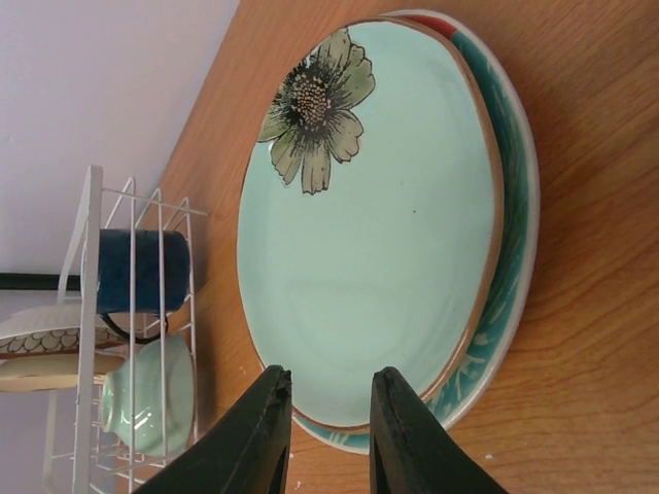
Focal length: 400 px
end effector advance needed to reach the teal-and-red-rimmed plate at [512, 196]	55 millimeters
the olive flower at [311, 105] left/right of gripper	left
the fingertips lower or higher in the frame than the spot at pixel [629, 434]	higher
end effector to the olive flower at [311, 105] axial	178 millimeters
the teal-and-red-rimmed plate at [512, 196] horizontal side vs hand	right
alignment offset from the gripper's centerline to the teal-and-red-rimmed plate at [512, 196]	right 58 millimeters and up 27 millimeters
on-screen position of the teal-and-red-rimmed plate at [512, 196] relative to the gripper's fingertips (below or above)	above
